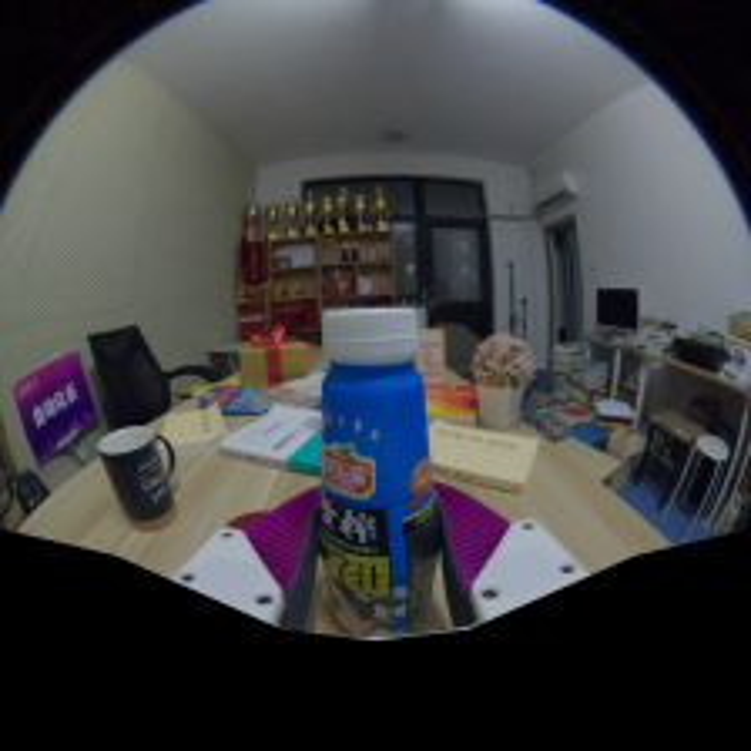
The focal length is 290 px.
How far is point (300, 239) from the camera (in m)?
2.961
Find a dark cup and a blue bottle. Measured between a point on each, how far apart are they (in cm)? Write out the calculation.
Dark cup: pixel (139, 471), depth ≈ 20.5 cm
Blue bottle: pixel (380, 541), depth ≈ 9.5 cm
Gap in the image plane ≈ 24.3 cm
Depth gap = 20.5 - 9.5 = 11.0 cm
Total distance = √(gap in the image plane² + depth gap²) = √(24.3² + 11.0²) = 26.7 cm
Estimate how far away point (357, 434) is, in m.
0.094
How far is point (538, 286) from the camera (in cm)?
339.2
